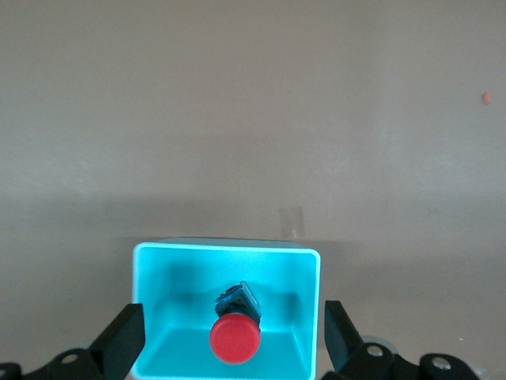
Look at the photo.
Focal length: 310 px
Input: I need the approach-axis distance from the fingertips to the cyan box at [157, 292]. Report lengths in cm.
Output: 11.7 centimetres
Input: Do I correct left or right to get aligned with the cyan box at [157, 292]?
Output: left
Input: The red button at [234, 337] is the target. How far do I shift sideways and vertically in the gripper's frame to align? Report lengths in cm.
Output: 0.6 centimetres left; 5.5 centimetres down
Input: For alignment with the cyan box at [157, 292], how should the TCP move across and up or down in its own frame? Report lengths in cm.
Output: 8.1 centimetres left; 4.0 centimetres down
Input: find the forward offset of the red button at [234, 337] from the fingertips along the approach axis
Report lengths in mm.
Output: 66 millimetres
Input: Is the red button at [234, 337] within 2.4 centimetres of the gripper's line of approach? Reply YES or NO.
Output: NO
